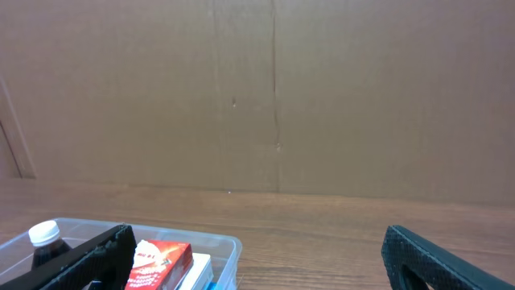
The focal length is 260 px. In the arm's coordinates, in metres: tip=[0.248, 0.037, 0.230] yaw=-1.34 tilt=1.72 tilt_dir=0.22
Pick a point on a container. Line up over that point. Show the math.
Container: at (79, 229)
Going straight down, the gripper lands: below the picture
Error right in the picture ~ -0.283 m
Error up in the picture ~ 0.265 m
Picture right, in the arm's axes = (cos(yaw), sin(yaw)) = (cos(-1.34), sin(-1.34)) = (0.229, -0.973)
Picture up, in the arm's axes = (-sin(yaw), cos(yaw)) = (0.973, 0.229)
Move = error right * picture right + error up * picture up = -0.283 * (0.229, -0.973) + 0.265 * (0.973, 0.229) = (0.193, 0.336) m
Goal = tip + move = (0.248, 0.037) + (0.193, 0.336) = (0.441, 0.373) m
Distance to move = sqrt(0.193**2 + 0.336**2) = 0.387 m
Lined up before moving (within 0.02 m)? 0.387 >= 0.02, so no
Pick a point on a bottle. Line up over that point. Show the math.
Bottle: at (52, 246)
Going straight down, the gripper lands: below the picture
Error right in the picture ~ -0.284 m
Error up in the picture ~ 0.215 m
Picture right, in the arm's axes = (cos(yaw), sin(yaw)) = (cos(-1.34), sin(-1.34)) = (0.229, -0.973)
Picture up, in the arm's axes = (-sin(yaw), cos(yaw)) = (0.973, 0.229)
Move = error right * picture right + error up * picture up = -0.284 * (0.229, -0.973) + 0.215 * (0.973, 0.229) = (0.144, 0.326) m
Goal = tip + move = (0.248, 0.037) + (0.144, 0.326) = (0.392, 0.363) m
Distance to move = sqrt(0.144**2 + 0.326**2) = 0.356 m
Lined up before moving (within 0.02 m)? 0.356 >= 0.02, so no
